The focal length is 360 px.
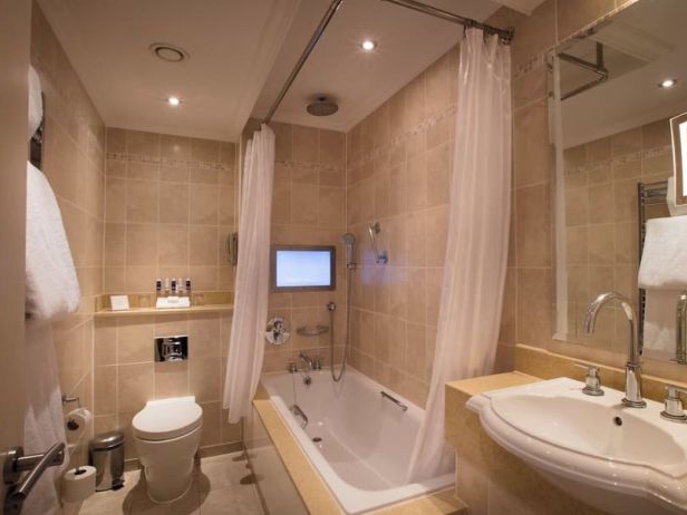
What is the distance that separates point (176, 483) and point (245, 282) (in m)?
1.24

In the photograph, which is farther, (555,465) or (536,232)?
(536,232)

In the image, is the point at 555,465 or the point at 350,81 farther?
the point at 350,81

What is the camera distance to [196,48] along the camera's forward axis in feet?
5.98

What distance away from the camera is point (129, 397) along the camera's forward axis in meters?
2.56

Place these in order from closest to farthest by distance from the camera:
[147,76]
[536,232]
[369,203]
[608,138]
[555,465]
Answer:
[555,465] → [608,138] → [536,232] → [147,76] → [369,203]

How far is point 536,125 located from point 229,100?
1.85 metres

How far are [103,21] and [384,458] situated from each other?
2.66 meters

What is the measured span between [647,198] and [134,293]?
9.97 feet

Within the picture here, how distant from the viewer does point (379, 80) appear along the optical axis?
89.5 inches

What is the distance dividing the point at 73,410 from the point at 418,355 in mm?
1839

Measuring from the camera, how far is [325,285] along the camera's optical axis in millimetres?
2945

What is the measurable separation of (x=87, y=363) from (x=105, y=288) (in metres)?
0.60

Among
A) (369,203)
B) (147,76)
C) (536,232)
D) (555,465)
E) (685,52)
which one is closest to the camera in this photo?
(555,465)

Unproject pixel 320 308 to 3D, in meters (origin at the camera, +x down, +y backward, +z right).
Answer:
(0.41, -2.96, -0.18)

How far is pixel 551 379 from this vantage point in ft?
4.17

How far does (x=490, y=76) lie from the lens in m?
1.40

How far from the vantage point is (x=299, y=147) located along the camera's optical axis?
2908mm

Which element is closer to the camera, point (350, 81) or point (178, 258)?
point (350, 81)

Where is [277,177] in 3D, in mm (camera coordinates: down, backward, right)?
(-617, -2850, -504)

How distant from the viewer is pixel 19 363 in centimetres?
73

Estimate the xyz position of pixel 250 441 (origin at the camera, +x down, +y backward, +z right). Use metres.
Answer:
(1.24, -2.48, -0.62)

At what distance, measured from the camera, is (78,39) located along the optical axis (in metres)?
1.77
